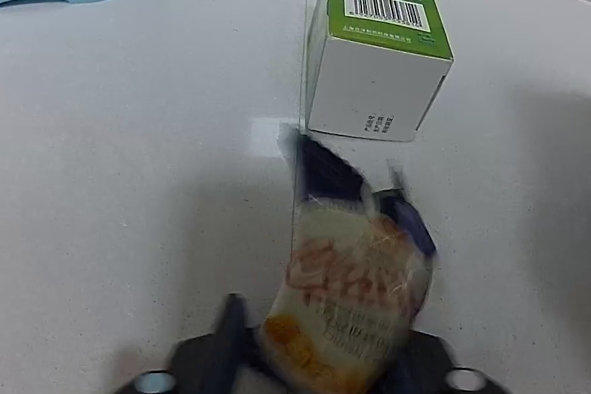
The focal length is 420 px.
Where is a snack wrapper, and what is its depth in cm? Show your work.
Pixel: (358, 274)
Edges: (286, 270), (425, 296)
Span in the image = √((425 - 286)² + (296 - 270)²) = 141 px
True span ≈ 3.3 cm
Depth = focal length · true span / span in the image = 420 · 3.3 / 141 = 9.8 cm
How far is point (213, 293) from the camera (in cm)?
13.4
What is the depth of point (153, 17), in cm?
21.0
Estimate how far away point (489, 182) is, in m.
0.168
